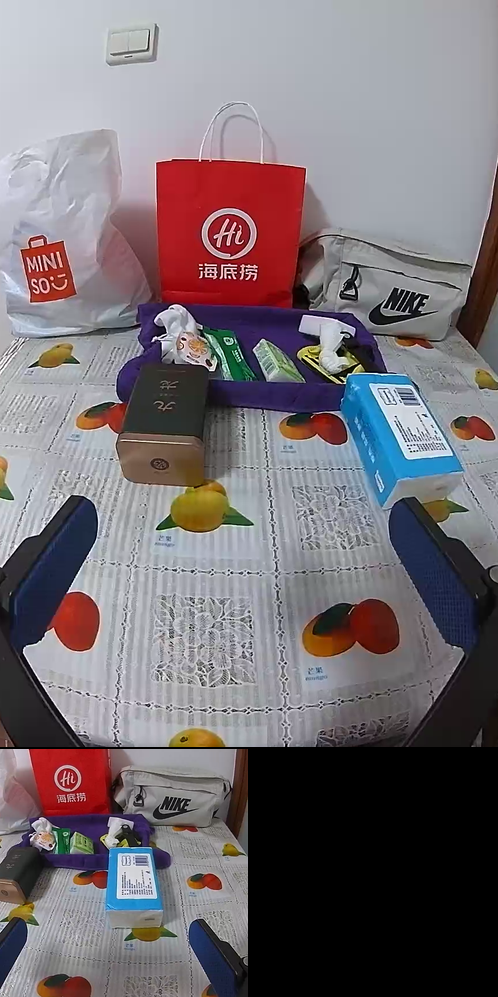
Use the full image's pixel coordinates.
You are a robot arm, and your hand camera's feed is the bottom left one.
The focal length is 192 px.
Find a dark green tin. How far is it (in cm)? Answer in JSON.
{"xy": [17, 873], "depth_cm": 35.2}
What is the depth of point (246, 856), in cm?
44.1
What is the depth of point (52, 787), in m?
0.553
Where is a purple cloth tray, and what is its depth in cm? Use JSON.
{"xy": [86, 860], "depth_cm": 42.6}
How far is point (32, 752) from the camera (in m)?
0.483
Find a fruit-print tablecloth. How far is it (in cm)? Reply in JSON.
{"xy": [98, 964], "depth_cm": 26.7}
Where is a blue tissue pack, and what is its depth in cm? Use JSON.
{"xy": [135, 881], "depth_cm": 32.0}
